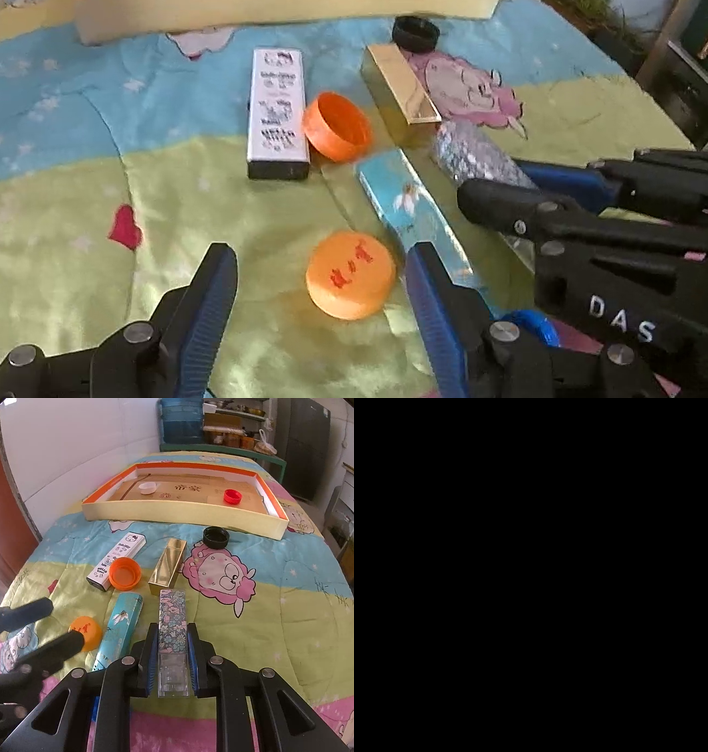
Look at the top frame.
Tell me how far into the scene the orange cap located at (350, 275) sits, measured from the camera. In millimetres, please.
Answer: 130mm
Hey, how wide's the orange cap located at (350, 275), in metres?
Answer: 0.030m
